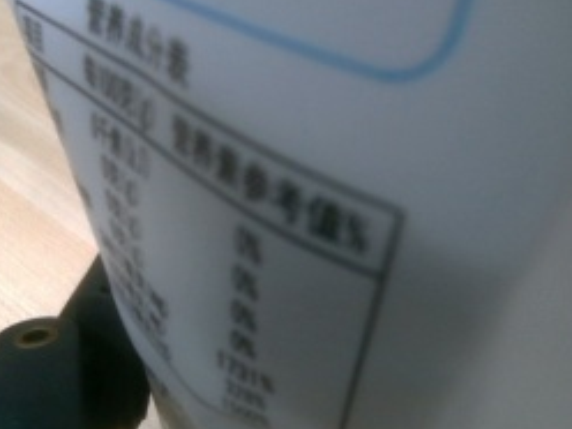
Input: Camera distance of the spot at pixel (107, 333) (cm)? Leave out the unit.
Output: 7.9
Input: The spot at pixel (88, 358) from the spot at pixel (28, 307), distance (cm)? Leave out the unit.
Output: 8.7
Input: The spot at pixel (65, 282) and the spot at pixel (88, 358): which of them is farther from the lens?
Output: spot at pixel (65, 282)
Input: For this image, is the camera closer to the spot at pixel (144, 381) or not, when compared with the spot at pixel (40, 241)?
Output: Yes
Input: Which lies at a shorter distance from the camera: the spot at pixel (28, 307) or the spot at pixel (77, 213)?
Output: spot at pixel (28, 307)
